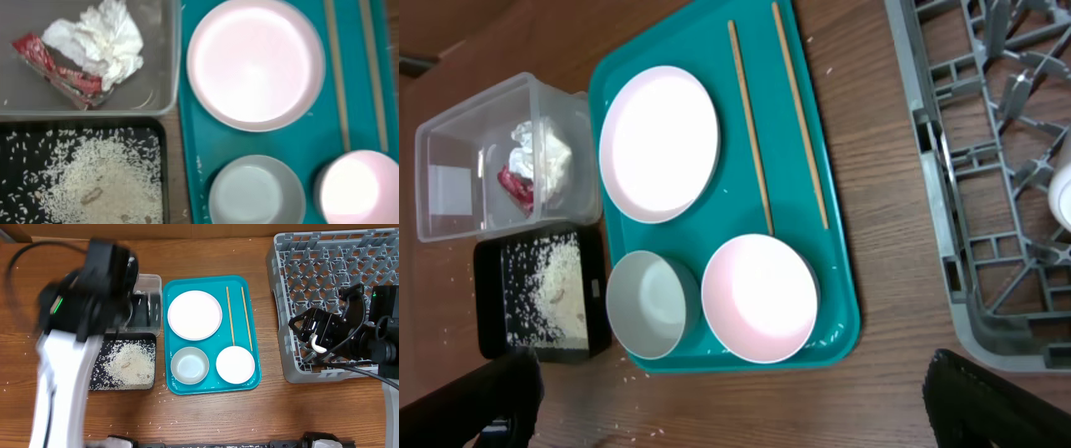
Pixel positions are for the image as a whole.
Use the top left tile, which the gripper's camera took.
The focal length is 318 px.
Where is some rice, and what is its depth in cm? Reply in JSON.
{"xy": [96, 194], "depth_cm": 42.0}
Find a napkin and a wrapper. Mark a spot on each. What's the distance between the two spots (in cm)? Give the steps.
Napkin: at (98, 41), depth ≈ 38.3 cm
Wrapper: at (56, 70), depth ≈ 40.2 cm
Gap across the image ≈ 6.7 cm
Depth gap = 40.2 - 38.3 = 1.9 cm
Total distance = √(gap across the image² + depth gap²) = √(6.7² + 1.9²) = 7.0 cm
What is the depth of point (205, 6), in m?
0.443
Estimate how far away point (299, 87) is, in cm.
44.1
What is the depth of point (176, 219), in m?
0.431
